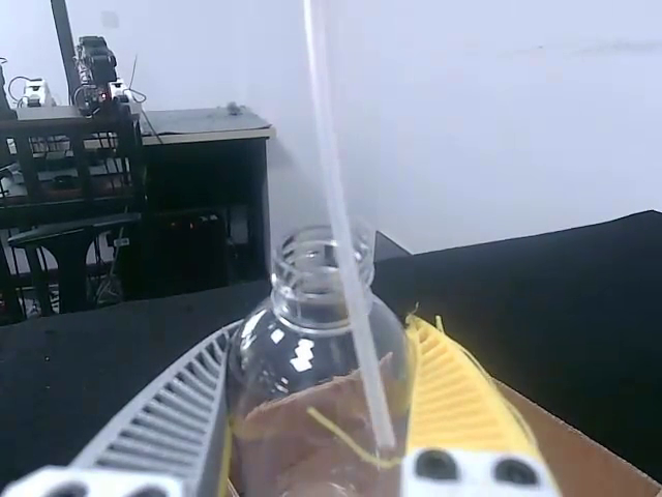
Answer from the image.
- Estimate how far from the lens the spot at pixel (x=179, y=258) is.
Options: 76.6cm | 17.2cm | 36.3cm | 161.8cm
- 161.8cm
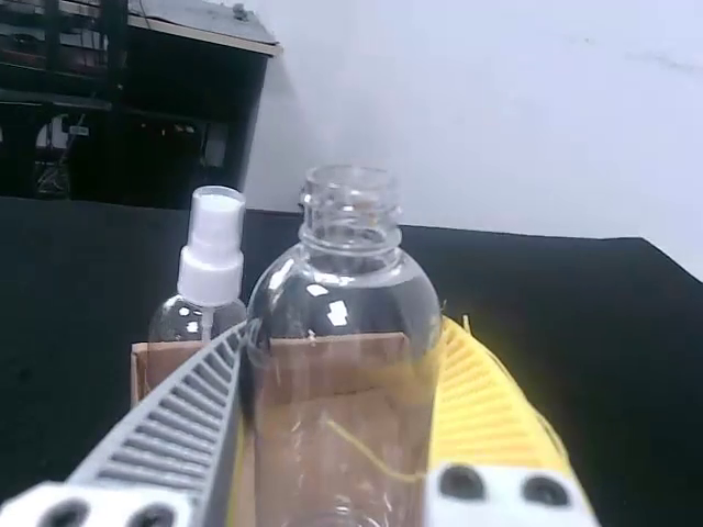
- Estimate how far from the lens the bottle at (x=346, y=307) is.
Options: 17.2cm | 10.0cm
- 10.0cm
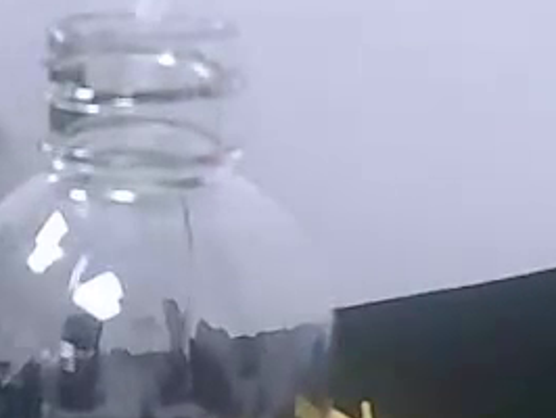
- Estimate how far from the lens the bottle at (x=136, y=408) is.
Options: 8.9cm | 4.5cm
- 8.9cm
